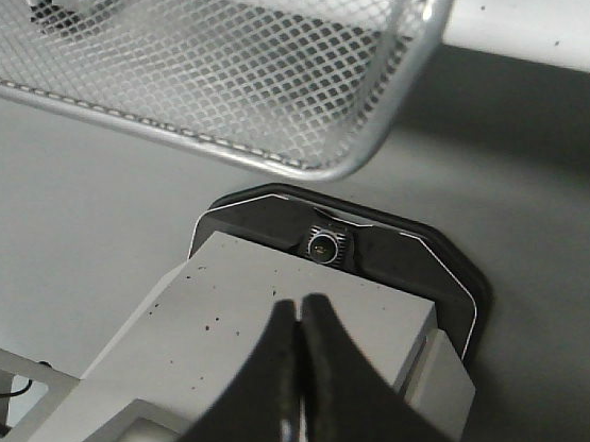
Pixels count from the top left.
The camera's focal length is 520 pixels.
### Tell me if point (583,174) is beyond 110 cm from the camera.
No

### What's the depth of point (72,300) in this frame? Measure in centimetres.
107.4 cm

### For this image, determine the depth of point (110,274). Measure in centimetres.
106.5 cm

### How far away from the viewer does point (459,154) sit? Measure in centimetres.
90.9 cm

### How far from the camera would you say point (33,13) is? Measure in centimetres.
22.6 cm

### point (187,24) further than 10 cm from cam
Yes

